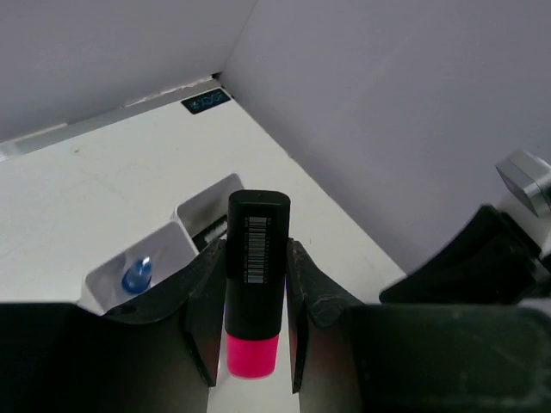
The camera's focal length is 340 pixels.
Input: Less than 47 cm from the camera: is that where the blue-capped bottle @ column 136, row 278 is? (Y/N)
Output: Y.
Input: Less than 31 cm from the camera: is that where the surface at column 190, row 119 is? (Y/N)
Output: N.
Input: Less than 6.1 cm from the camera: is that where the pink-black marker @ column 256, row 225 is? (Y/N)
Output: N.
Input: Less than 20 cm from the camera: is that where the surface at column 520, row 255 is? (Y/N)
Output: N.
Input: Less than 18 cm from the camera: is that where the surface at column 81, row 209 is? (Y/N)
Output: N.
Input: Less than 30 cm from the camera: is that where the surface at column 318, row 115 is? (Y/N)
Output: N.
